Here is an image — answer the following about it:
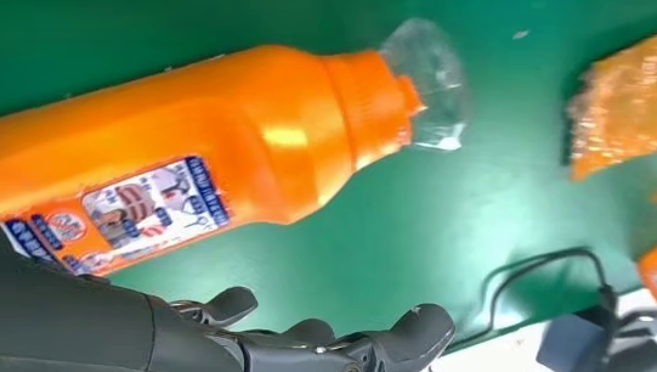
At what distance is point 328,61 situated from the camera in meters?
0.23

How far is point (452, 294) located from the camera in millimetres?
517

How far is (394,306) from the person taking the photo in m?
0.50

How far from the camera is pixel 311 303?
45.3 cm

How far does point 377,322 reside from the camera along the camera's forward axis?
0.52 meters

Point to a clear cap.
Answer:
[430, 85]
